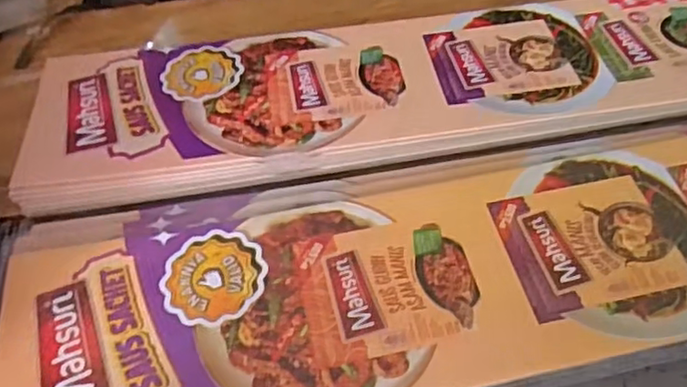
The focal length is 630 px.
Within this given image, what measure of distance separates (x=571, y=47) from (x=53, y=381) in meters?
0.363

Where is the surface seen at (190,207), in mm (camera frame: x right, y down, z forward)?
(-88, 8, 371)

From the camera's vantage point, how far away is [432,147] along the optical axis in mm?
379

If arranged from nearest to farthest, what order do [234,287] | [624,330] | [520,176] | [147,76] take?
[624,330] < [234,287] < [520,176] < [147,76]

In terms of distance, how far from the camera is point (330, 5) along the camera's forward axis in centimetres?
51.3

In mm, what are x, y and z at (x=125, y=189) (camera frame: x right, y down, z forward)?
(-123, -2, 364)

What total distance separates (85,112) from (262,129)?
0.115 metres

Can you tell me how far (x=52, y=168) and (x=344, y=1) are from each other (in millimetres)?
260

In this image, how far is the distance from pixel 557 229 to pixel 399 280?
0.091m

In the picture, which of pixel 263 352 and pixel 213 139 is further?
pixel 213 139

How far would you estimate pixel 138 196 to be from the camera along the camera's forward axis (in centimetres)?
36.4

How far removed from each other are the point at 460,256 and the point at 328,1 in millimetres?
276

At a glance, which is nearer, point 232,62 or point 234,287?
point 234,287

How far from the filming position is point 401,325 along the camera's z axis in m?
0.306

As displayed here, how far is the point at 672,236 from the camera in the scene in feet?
1.078

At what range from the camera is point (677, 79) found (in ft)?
1.282

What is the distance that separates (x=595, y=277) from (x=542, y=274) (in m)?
0.027

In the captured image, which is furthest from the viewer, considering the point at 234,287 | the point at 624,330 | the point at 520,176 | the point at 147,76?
the point at 147,76

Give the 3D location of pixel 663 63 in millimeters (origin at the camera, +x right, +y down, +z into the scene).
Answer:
(207, -84, 401)

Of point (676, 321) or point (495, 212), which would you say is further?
point (495, 212)

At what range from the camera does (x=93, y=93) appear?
41.8cm

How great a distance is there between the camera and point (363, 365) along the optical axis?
293 millimetres

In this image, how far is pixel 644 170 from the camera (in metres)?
0.358
